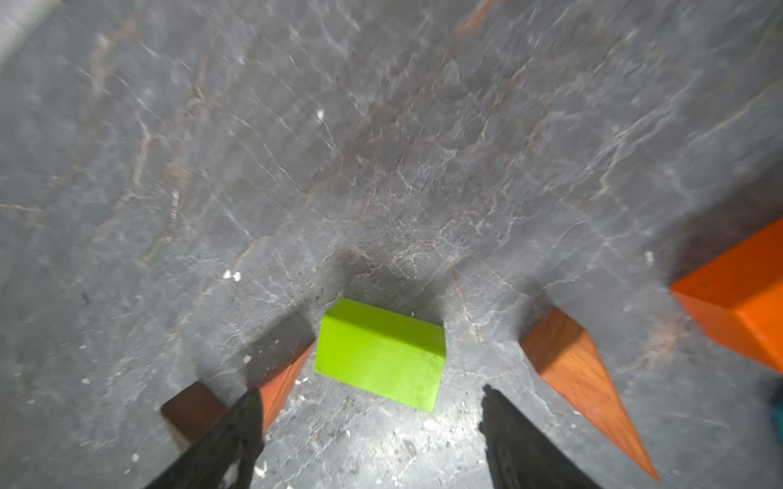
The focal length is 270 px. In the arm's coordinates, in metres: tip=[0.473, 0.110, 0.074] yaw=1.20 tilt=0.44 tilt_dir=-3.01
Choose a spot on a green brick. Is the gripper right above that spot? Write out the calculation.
Green brick: pixel (381, 350)
Going straight down, the gripper lands at: (395, 355)
Offset right in the picture ≈ -0.006 m
Offset up in the picture ≈ 0.001 m
Picture right, in the arm's axes = (cos(yaw), sin(yaw)) = (cos(1.20), sin(1.20)) = (0.362, 0.932)
Picture up, in the arm's axes = (-sin(yaw), cos(yaw)) = (-0.932, 0.362)
Move = offset right × picture right + offset up × picture up = -0.006 × (0.362, 0.932) + 0.001 × (-0.932, 0.362) = (-0.003, -0.005) m
Goal = tip + move = (0.473, 0.110) + (-0.003, -0.005) = (0.470, 0.105) m
Length of the move = √((-0.003)² + (-0.005)²) = 0.006 m
Lined up (within 0.02 m)? 0.006 < 0.02, so yes
